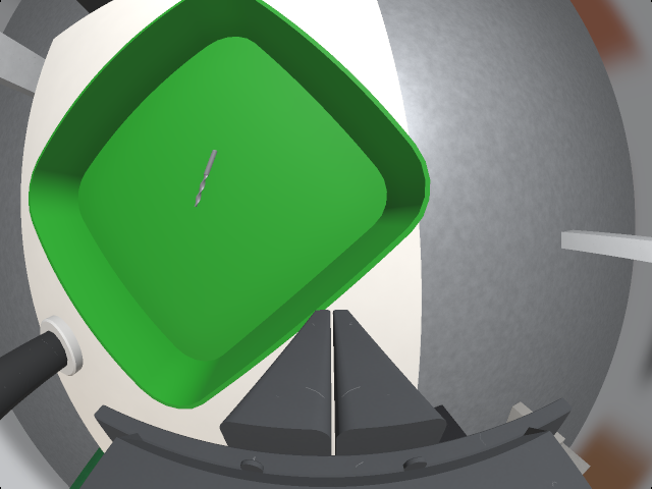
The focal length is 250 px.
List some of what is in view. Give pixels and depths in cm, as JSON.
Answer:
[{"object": "bin", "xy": [253, 207], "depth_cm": 21.9}]

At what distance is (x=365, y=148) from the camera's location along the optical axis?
215mm

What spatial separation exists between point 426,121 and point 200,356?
1315 millimetres

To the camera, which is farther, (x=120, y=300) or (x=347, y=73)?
(x=120, y=300)

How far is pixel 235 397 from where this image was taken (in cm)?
23.8

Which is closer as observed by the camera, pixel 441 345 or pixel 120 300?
pixel 120 300

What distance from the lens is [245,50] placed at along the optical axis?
20.0 cm

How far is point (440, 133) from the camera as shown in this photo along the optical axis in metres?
1.12

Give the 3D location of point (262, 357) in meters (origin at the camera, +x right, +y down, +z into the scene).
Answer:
(-0.043, 0.075, 0.154)

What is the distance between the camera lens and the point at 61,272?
13.4 cm

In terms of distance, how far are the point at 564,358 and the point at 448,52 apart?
2740 mm

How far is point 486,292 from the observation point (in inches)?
48.71

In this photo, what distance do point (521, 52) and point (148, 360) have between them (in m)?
2.51

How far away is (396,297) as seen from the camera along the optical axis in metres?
0.24

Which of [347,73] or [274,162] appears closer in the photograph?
[347,73]

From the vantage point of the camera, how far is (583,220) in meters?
1.32

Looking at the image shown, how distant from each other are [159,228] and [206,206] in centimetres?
5.6

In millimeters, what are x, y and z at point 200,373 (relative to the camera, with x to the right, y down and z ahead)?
(-122, 125, 203)
